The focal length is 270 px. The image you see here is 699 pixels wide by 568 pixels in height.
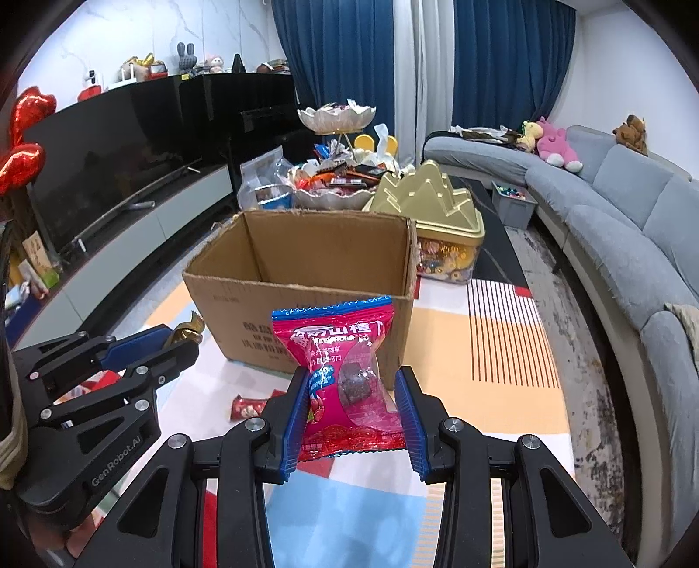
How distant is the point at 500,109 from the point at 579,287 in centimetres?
189.7

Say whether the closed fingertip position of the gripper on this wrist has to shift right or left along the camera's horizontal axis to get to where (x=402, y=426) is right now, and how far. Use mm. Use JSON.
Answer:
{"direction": "right", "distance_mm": 19}

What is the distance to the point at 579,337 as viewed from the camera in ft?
2.607

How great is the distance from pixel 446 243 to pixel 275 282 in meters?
0.278

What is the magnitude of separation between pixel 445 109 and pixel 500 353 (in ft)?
8.391

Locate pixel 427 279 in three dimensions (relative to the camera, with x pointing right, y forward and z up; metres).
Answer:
(0.129, 0.458, 0.038)

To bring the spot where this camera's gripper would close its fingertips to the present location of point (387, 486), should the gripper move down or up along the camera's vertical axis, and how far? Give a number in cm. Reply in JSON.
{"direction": "down", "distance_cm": 14.7}

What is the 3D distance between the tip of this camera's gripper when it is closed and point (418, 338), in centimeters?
24.9

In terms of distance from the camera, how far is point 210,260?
28.5 centimetres

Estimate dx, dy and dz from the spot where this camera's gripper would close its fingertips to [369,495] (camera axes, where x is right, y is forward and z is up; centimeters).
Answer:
(1.5, 8.3, -15.2)

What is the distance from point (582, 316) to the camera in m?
0.873

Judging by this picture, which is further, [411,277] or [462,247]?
[462,247]

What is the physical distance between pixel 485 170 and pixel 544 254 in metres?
0.712

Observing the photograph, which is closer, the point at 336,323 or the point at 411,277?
the point at 336,323

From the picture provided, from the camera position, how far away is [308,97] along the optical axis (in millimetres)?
2143

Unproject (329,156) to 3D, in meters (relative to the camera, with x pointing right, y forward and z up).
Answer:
(-0.089, 0.891, 0.534)

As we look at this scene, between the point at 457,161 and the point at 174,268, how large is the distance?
1909 mm

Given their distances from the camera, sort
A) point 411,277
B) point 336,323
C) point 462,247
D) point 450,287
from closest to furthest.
point 336,323
point 411,277
point 462,247
point 450,287

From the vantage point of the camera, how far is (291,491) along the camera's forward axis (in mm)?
215

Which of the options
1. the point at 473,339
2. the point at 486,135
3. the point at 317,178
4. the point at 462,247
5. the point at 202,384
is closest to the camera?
the point at 202,384

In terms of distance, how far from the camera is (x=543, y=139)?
1.536 m

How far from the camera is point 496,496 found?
19.4 centimetres

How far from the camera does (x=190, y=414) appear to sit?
0.274 metres

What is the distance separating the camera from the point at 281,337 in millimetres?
119

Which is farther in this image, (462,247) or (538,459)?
(462,247)

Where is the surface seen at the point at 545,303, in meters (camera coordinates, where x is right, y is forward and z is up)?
(0.832, 0.954, -0.011)

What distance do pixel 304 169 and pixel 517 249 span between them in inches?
47.78
